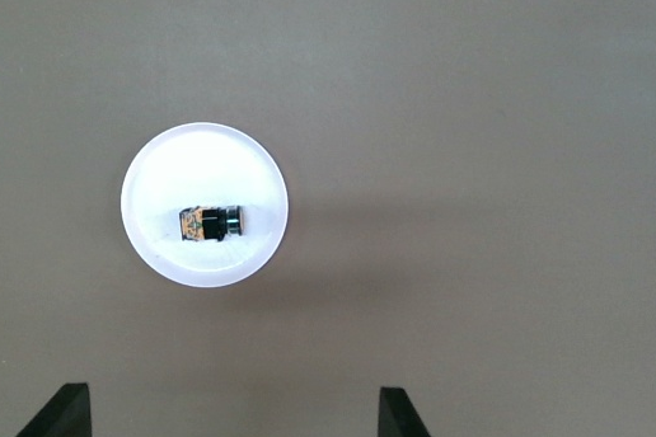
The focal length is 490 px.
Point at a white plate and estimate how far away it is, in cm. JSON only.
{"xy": [196, 164], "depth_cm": 55.5}
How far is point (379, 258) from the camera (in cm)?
57.3
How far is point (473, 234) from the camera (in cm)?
56.6
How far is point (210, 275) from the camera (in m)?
0.571
